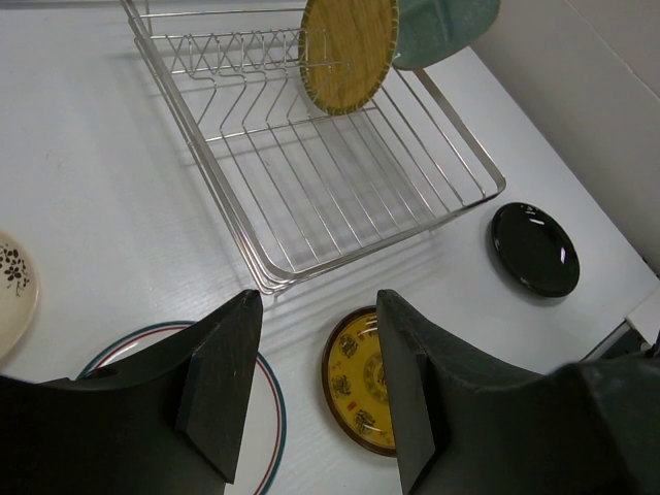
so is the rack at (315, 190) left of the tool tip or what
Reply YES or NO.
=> YES
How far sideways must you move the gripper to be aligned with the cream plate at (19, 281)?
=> Approximately 10.5 inches left.
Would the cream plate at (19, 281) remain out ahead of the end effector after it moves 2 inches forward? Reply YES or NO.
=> YES
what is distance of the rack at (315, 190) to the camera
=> It's 19.8 inches away.
